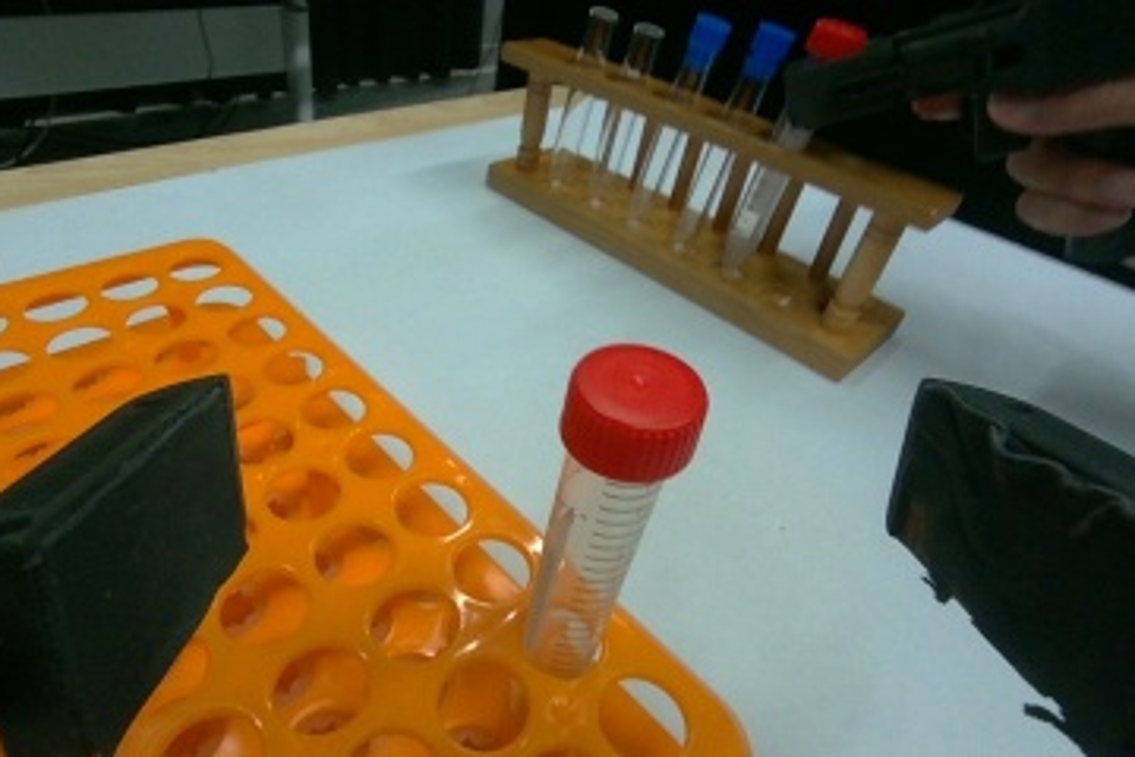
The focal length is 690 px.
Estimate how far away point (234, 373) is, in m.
0.20
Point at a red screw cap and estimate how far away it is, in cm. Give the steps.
Position in the image: (638, 402)
Endpoints: (569, 392), (698, 435)
Size in pixels = √((698 - 569)² + (435 - 392)²) = 136 px
Real size ≈ 1.9 cm
Depth = focal length × real size / size in pixels = 690 × 1.9 / 136 = 9.6 cm
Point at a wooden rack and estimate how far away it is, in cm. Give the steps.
Position in the image: (805, 307)
Endpoints: (669, 285), (734, 114)
Size in pixels = √((734 - 669)² + (285 - 114)²) = 183 px
Real size ≈ 8.7 cm
Depth = focal length × real size / size in pixels = 690 × 8.7 / 183 = 32.8 cm
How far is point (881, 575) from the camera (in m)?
0.23
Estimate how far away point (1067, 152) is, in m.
0.26
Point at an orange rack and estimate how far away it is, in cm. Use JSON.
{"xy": [351, 657], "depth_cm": 13.9}
